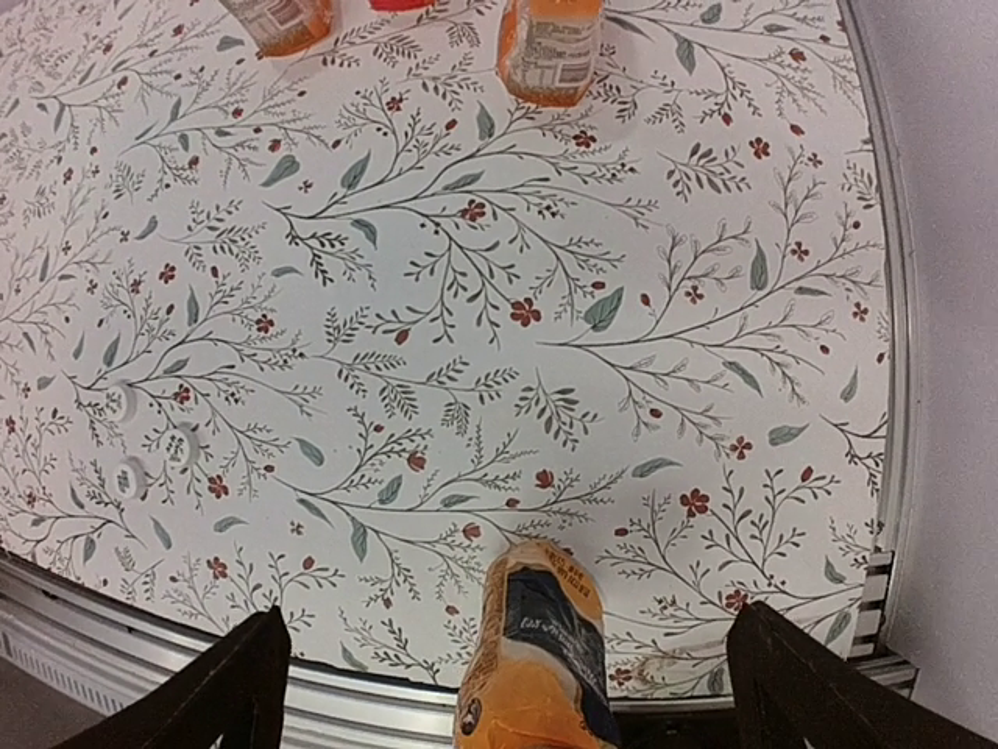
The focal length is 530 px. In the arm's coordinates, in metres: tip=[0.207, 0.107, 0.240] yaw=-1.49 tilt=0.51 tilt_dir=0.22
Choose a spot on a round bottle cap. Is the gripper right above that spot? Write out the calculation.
Round bottle cap: at (181, 451)
Going straight down, the gripper lands at: (534, 480)
Gap right in the picture: about -0.258 m
Gap up in the picture: about 0.015 m
Picture right, in the arm's axes = (cos(yaw), sin(yaw)) = (cos(-1.49), sin(-1.49)) = (0.081, -0.997)
Picture up, in the arm's axes = (-sin(yaw), cos(yaw)) = (0.997, 0.081)
Move = gap right * picture right + gap up * picture up = -0.258 * (0.081, -0.997) + 0.015 * (0.997, 0.081) = (-0.006, 0.258) m
Goal = tip + move = (0.207, 0.107) + (-0.006, 0.258) = (0.201, 0.365) m
Distance to move = sqrt((-0.006)^2 + 0.258^2) = 0.258 m
Lined up (within 0.02 m)? 0.258 >= 0.02, so no
